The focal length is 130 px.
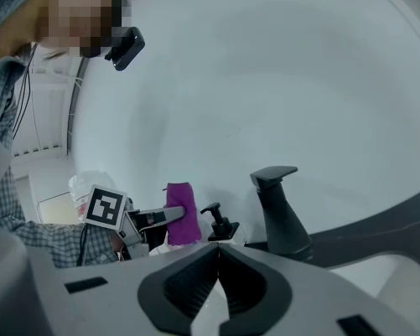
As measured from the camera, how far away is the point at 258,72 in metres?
0.22

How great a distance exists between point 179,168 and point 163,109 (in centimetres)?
19.0

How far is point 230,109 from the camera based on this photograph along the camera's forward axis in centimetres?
26.8

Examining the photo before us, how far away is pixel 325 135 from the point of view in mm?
182

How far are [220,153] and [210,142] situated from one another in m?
0.04

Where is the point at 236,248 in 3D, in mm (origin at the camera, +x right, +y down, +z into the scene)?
(20, 62, 85)

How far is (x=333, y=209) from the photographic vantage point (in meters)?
0.18

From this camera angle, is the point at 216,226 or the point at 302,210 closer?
the point at 302,210

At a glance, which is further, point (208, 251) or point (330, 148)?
point (330, 148)

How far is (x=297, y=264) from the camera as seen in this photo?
0.06 metres

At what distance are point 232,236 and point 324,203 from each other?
0.703 feet

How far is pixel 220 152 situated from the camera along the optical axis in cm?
29.8

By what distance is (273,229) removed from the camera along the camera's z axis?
0.14m

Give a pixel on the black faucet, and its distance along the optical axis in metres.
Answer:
(282,209), 0.161 metres

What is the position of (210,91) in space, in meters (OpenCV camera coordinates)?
(0.001, -0.184, 0.285)

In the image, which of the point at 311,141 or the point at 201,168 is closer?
the point at 311,141

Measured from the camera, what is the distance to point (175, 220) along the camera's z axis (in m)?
0.26

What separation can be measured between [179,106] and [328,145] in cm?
36.2
